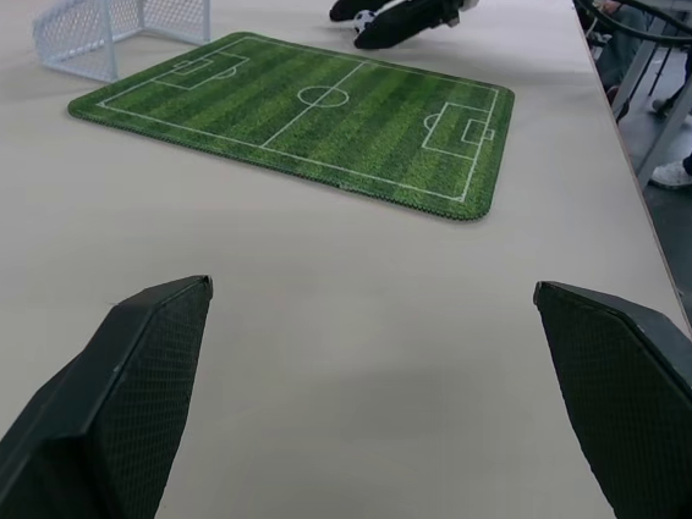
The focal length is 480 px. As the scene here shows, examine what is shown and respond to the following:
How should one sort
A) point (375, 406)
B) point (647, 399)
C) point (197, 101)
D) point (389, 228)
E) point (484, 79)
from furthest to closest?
point (484, 79) > point (197, 101) > point (389, 228) > point (375, 406) > point (647, 399)

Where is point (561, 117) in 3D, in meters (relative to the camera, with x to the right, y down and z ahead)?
(0.142, -0.094, 0.319)

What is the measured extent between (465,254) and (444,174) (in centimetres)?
5.8

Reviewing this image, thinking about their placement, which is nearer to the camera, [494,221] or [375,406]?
[375,406]

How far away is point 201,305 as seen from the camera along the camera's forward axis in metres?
0.098

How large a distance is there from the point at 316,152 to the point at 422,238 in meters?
0.077

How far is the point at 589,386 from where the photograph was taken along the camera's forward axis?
8.1 cm

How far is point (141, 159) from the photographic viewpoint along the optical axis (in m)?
0.224

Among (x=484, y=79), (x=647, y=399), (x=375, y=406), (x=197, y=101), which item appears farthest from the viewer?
(x=484, y=79)

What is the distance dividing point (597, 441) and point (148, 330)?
73mm

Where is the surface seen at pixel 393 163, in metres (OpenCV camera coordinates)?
(0.023, -0.047, 0.237)

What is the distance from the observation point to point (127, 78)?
287 millimetres

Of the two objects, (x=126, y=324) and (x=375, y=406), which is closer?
(x=126, y=324)

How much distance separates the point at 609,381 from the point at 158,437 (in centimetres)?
7.1

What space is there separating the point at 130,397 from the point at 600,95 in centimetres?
39.9

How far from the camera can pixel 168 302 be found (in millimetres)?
79

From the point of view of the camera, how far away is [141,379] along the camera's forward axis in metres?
0.066

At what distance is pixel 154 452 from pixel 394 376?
80mm

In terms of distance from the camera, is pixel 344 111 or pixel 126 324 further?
pixel 344 111

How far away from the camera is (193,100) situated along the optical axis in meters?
0.269

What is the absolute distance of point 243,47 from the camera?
1.176ft

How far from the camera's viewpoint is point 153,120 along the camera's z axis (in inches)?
9.64

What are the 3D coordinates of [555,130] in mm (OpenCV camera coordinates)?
(130, -81, 301)
